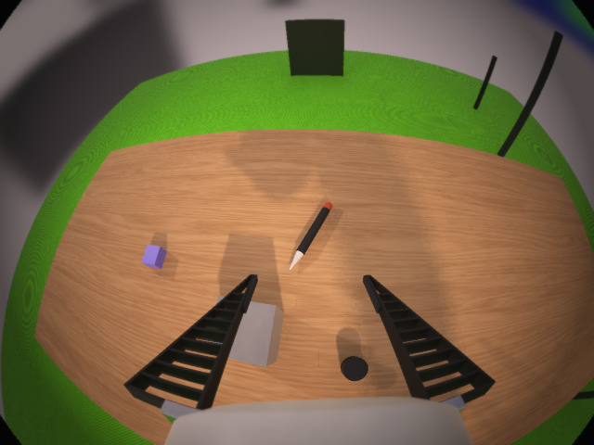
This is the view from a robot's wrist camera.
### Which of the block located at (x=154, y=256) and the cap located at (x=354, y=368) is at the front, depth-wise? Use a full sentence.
Of the block located at (x=154, y=256) and the cap located at (x=354, y=368), the lower depth value goes to the cap.

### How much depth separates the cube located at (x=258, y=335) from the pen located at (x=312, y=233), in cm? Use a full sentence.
The distance from the camera to the pen located at (x=312, y=233) exceeds that to the cube located at (x=258, y=335) by 9.2 centimetres.

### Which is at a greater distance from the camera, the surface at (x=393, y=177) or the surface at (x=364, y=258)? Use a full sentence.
Between the surface at (x=393, y=177) and the surface at (x=364, y=258), the one lying at greater depth is the surface at (x=393, y=177).

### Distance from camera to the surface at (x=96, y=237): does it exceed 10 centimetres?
Yes.

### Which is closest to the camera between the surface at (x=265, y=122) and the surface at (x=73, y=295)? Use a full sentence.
Of the surface at (x=265, y=122) and the surface at (x=73, y=295), the camera is closer to the surface at (x=73, y=295).

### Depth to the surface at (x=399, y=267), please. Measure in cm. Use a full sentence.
From the lens, the surface at (x=399, y=267) is about 23.3 centimetres away.

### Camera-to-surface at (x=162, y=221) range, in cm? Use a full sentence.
Measured from the camera, the surface at (x=162, y=221) is 29.3 centimetres away.

